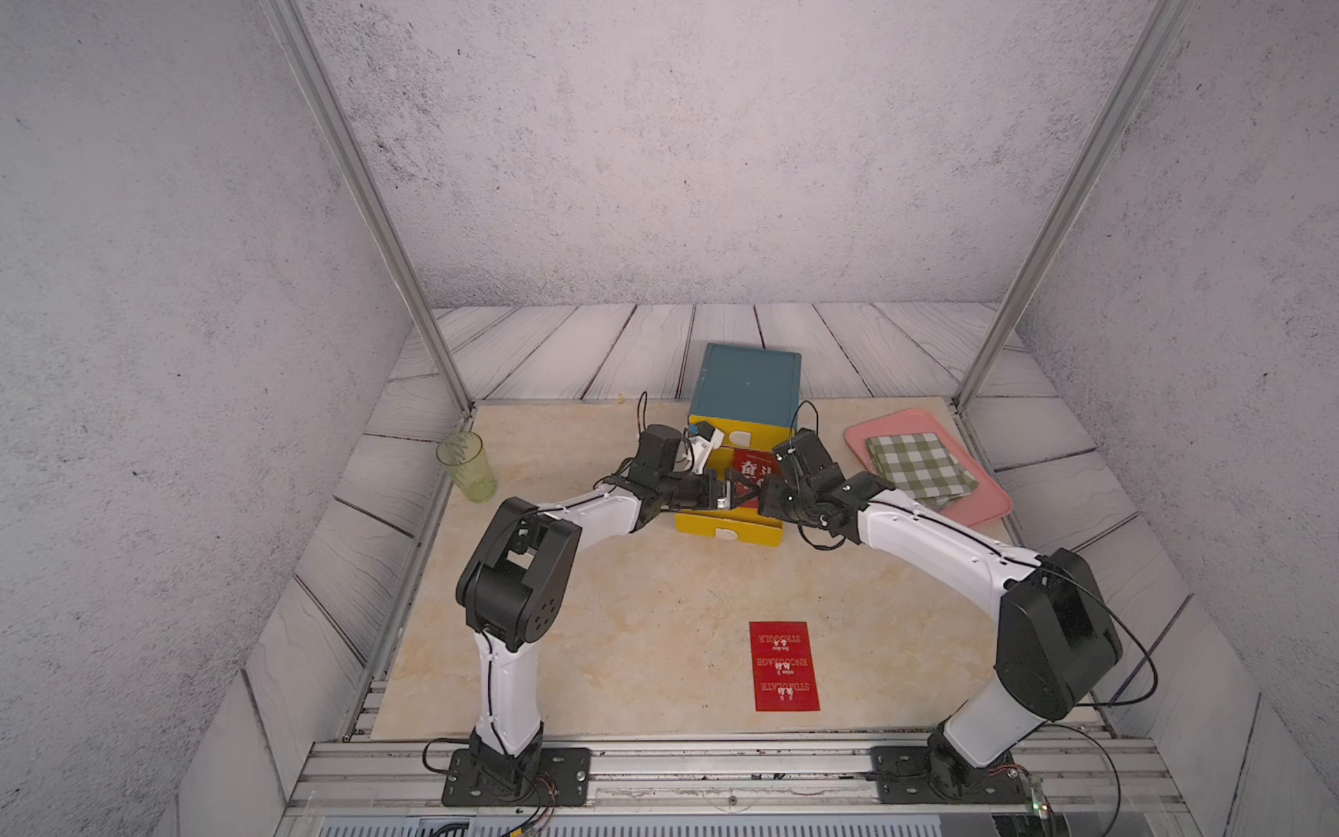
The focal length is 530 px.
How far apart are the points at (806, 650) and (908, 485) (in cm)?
40.9
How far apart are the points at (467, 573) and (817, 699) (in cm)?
57.3
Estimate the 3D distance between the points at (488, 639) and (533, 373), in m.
0.775
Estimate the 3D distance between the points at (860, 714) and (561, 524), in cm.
57.9
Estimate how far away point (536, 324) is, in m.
1.117
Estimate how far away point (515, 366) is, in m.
1.202
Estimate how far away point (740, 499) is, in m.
0.846
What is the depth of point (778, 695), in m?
0.823
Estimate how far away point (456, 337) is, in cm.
113.6
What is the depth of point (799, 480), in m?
0.700
